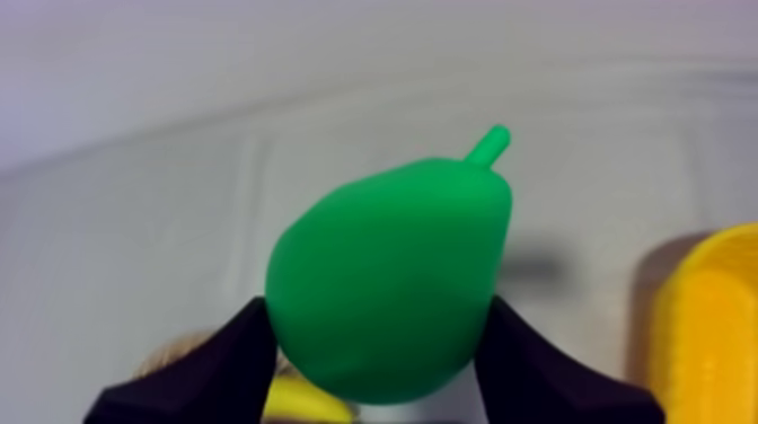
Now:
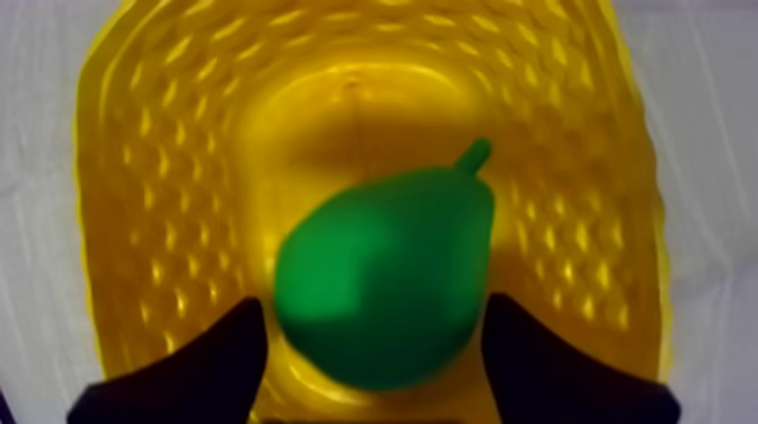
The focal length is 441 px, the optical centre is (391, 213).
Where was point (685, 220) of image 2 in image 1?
out of view
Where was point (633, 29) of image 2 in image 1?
out of view
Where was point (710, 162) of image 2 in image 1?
out of view
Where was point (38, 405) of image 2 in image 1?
out of view
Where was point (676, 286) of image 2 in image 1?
out of view
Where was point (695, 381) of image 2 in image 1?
out of view
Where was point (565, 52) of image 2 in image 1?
out of view
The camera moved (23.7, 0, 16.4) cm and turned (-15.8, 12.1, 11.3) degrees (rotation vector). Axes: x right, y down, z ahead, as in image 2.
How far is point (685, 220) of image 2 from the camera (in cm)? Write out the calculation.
Match in image 1: out of view, so can't triangulate
Estimated depth ≈ 21.6 cm
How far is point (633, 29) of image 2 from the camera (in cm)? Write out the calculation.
Match in image 1: out of view, so can't triangulate
Estimated depth ≈ 22.3 cm
